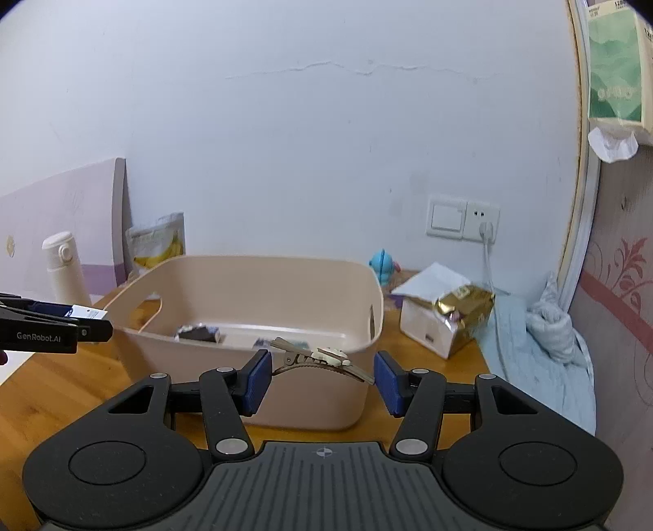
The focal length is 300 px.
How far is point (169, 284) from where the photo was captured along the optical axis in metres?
0.404

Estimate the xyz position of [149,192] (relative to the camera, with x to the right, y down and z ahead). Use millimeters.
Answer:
(-467, -250, 687)

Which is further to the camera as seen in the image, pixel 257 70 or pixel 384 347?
pixel 257 70

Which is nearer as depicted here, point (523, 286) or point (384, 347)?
point (384, 347)

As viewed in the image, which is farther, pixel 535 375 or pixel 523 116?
pixel 523 116

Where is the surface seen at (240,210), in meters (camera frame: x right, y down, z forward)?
(-0.199, -0.179, 0.683)

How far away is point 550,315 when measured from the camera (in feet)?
1.627

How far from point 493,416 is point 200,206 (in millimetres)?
754

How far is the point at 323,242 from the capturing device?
0.692 metres

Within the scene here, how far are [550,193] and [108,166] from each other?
1126 millimetres

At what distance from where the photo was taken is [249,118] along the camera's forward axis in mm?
587

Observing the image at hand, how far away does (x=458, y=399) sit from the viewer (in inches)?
3.37

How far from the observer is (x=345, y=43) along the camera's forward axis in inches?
19.33

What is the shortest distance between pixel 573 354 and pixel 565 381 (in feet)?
0.235

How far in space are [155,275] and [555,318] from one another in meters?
0.701

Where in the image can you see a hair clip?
[320,360]

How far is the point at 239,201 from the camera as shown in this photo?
0.673 m

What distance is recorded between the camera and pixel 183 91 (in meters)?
0.565
